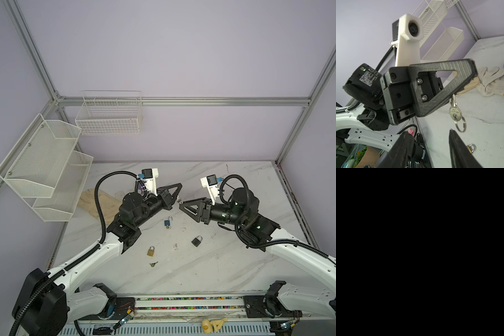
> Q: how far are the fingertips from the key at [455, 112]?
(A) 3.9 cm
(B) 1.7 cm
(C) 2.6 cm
A
